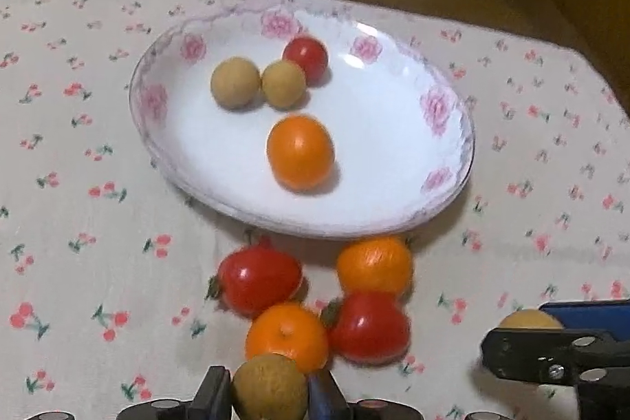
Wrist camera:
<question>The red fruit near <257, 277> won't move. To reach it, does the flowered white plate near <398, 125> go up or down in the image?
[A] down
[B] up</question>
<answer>[A] down</answer>
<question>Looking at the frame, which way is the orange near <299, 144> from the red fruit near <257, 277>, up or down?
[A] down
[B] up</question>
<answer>[B] up</answer>
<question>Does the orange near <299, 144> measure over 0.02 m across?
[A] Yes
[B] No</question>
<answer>[A] Yes</answer>
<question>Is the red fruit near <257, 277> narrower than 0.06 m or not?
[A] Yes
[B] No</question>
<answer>[A] Yes</answer>
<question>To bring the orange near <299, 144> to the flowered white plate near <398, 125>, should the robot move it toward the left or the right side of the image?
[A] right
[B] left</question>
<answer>[A] right</answer>
